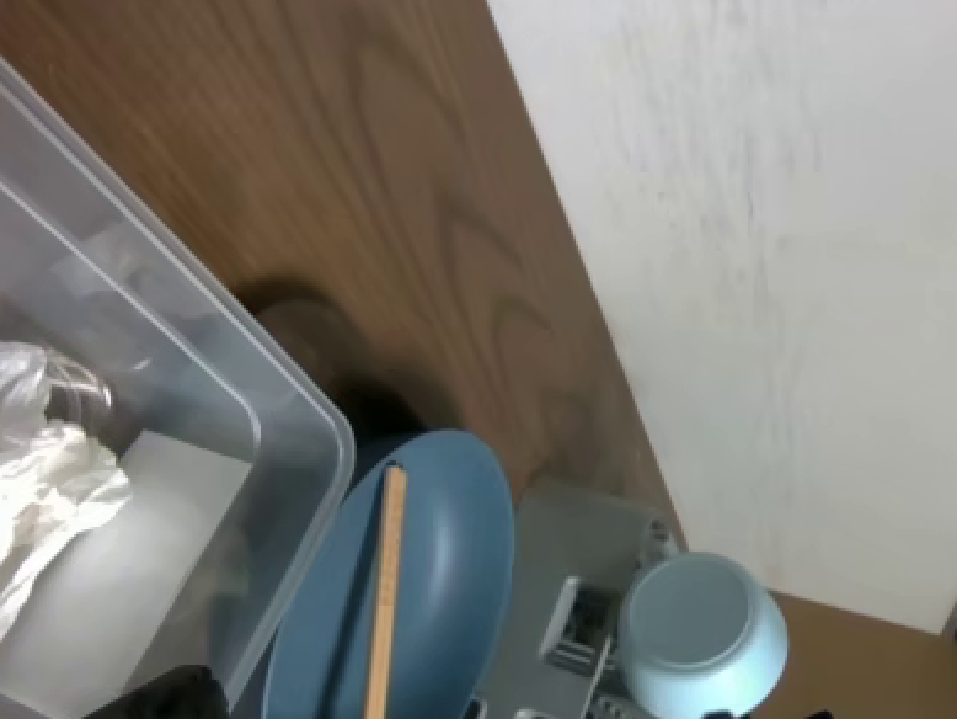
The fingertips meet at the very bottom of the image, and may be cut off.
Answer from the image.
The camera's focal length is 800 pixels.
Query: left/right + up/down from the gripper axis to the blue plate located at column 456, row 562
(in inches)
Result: left by 3.3 in / down by 8.7 in
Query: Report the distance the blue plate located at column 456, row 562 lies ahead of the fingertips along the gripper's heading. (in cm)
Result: around 32.8 cm
